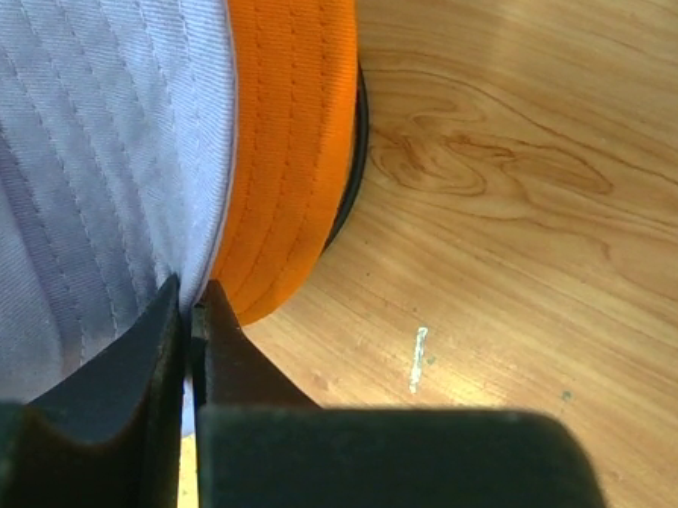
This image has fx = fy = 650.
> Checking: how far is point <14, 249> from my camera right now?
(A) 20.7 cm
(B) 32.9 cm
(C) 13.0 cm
C
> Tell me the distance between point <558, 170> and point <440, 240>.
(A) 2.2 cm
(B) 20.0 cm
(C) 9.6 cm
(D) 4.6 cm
D
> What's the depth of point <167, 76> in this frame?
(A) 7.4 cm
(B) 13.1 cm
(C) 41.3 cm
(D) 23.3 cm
B
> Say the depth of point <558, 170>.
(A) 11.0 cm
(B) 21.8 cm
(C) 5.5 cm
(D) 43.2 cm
B
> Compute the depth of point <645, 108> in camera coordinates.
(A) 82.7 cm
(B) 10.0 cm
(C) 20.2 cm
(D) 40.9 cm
C
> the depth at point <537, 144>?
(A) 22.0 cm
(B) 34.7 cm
A
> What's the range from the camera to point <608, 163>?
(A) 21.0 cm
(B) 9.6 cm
A
